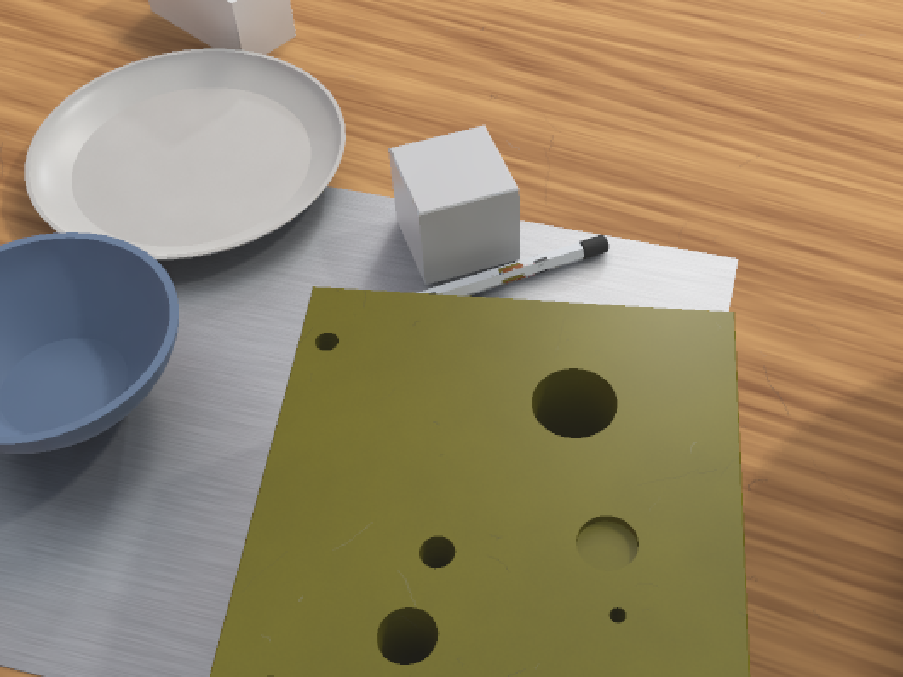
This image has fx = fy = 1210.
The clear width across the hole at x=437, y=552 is 1 cm.
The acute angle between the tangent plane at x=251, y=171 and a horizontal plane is 0°.
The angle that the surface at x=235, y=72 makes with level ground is 30°.
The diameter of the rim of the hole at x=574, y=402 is 3 cm.
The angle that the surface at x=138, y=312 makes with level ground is 51°.
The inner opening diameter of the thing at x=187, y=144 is 14 cm.
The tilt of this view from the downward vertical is 40°.
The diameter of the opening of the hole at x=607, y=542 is 2 cm.
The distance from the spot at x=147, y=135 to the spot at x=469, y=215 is 18 cm.
